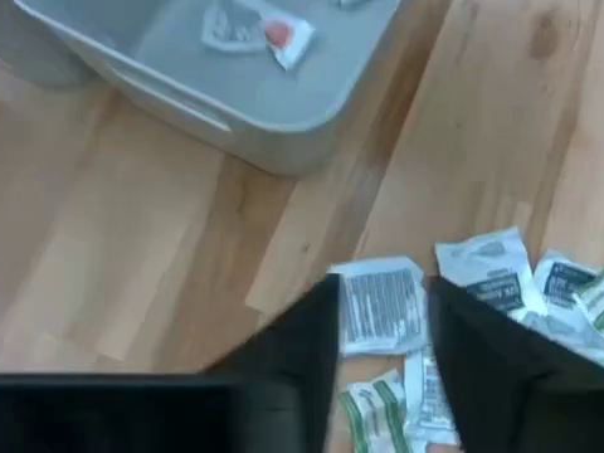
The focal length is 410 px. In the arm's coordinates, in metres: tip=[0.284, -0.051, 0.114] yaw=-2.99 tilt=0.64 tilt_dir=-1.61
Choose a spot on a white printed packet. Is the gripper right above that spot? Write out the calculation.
White printed packet: pixel (376, 306)
Spot straight below the gripper: (339, 323)
Gap right in the picture ≈ 0.020 m
Gap up in the picture ≈ 0.009 m
Picture right, in the arm's axes = (cos(yaw), sin(yaw)) = (cos(-2.99), sin(-2.99)) = (-0.989, -0.151)
Picture up, in the arm's axes = (-sin(yaw), cos(yaw)) = (0.151, -0.989)
Move = gap right * picture right + gap up * picture up = 0.020 * (-0.989, -0.151) + 0.009 * (0.151, -0.989) = (-0.018, -0.012) m
Target = tip + move = (0.284, -0.051) + (-0.018, -0.012) = (0.266, -0.063) m
Length of the move = sqrt((-0.018)^2 + (-0.012)^2) = 0.022 m
Lined up (within 0.02 m)? 0.022 >= 0.02, so no
